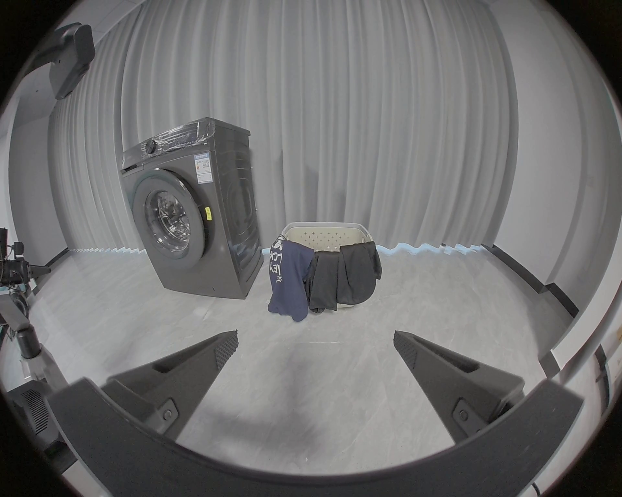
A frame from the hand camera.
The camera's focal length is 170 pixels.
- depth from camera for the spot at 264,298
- roughly 86.2 centimetres
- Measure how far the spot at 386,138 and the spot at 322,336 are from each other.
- roughly 117.9 centimetres
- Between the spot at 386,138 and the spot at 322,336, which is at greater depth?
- the spot at 386,138
